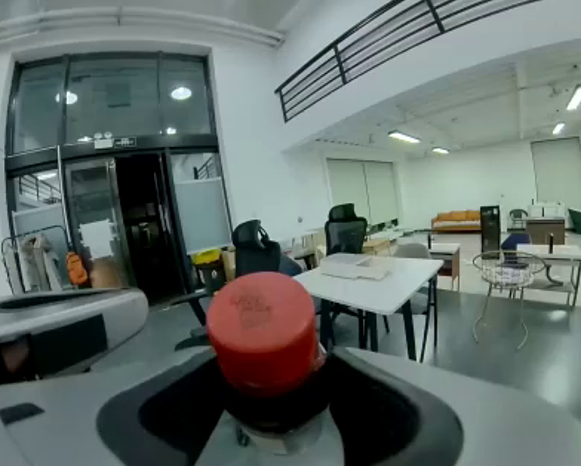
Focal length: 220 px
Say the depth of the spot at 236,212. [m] It's 3.584 m away.
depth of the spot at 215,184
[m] It's roughly 3.679 m from the lens.
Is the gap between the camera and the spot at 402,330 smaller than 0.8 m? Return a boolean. false
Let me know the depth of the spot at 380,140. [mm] The spot at 380,140 sits about 4870 mm away.
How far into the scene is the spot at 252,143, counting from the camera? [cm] Depth: 372.7 cm.
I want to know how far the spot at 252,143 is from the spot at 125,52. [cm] It comes to 272.5 cm.
